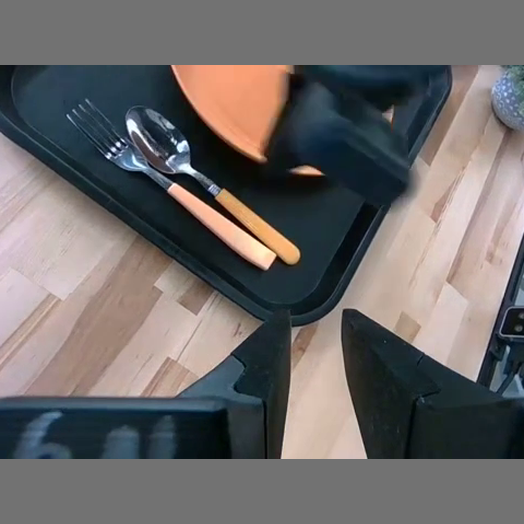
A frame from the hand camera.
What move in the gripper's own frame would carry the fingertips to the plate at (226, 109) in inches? 2.8 inches to the left; 3.2 inches up; 11.0 inches forward
